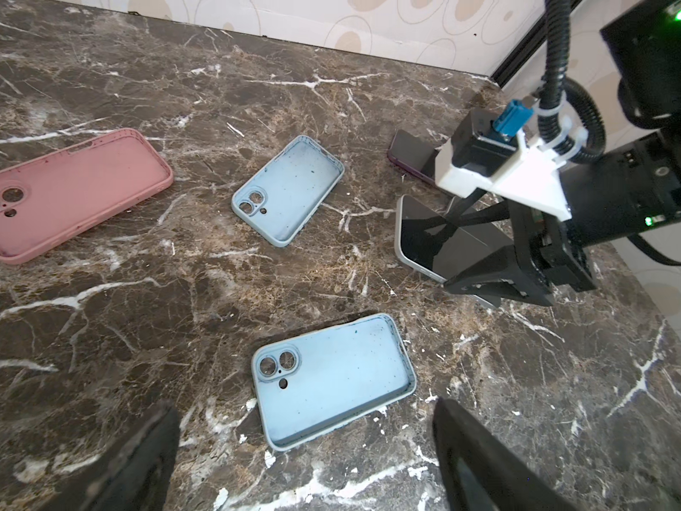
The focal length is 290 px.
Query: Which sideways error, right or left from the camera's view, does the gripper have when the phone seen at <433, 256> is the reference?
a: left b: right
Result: a
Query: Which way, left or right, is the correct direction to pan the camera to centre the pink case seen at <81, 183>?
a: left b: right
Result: a
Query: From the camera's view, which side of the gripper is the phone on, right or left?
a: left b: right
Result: b
